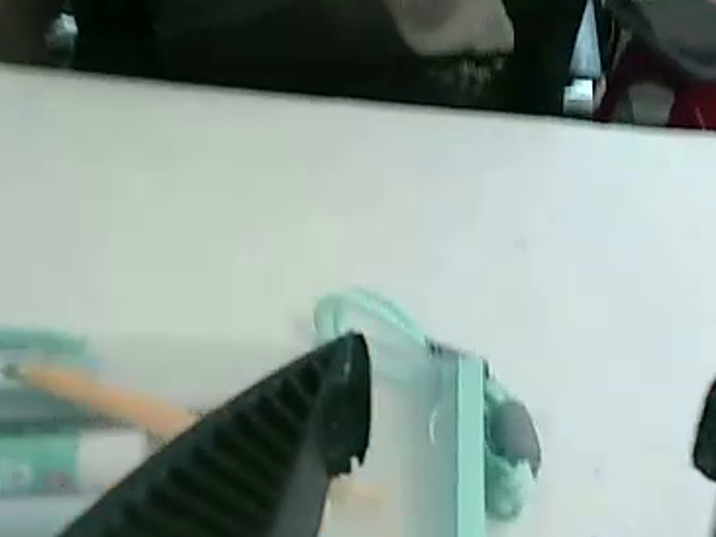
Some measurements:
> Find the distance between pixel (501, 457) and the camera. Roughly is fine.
0.34 m
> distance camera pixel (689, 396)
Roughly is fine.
0.38 m
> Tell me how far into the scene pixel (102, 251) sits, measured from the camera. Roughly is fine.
0.44 m
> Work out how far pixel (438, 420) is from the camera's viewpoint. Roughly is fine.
0.37 m
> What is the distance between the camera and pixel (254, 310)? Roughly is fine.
0.41 m
